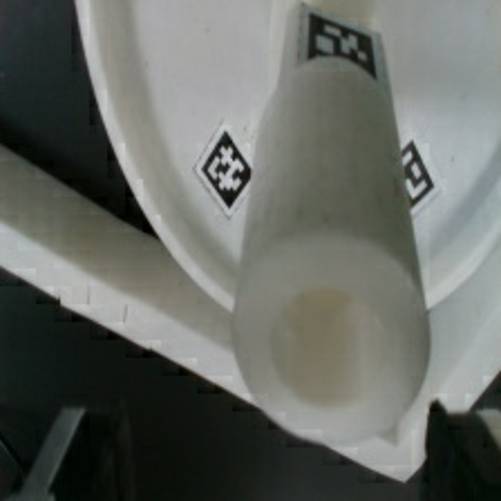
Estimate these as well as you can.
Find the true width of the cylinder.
Maybe 36 mm.

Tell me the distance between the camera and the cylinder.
Approximately 94 mm.

